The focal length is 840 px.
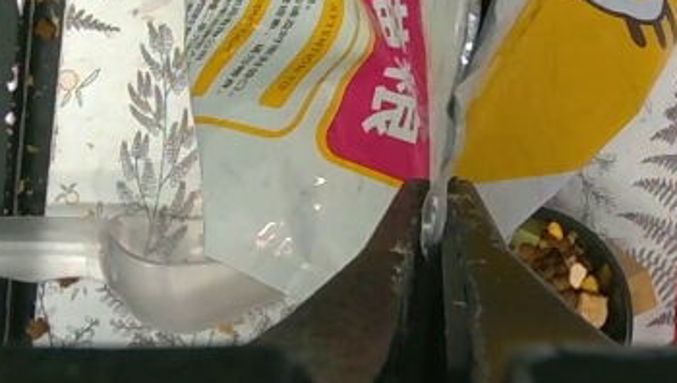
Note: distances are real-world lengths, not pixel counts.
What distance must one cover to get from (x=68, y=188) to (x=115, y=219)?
1.13 inches

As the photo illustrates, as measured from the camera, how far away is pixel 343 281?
0.10m

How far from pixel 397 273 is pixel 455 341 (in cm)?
1.8

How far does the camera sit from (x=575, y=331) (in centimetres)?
8.1

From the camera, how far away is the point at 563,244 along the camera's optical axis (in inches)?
15.65

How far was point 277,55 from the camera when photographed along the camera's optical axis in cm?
19.4

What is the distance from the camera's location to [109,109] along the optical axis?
0.38 metres

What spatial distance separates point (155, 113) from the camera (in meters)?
0.38

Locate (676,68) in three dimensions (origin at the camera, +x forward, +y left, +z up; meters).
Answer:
(0.412, -0.175, 0.063)

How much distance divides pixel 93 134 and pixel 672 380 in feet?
1.22

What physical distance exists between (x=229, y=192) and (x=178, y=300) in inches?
6.79

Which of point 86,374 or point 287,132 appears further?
point 287,132

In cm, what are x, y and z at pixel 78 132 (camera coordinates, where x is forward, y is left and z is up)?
(38.1, 11.2, 2.7)

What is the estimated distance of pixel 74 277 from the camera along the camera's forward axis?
0.40 meters

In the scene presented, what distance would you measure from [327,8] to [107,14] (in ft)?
0.70

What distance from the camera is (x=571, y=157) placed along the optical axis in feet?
0.62

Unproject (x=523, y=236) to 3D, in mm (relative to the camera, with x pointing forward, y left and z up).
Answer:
(385, -86, -21)

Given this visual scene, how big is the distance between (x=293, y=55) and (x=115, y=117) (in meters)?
0.21

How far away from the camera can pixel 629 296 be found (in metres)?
0.39
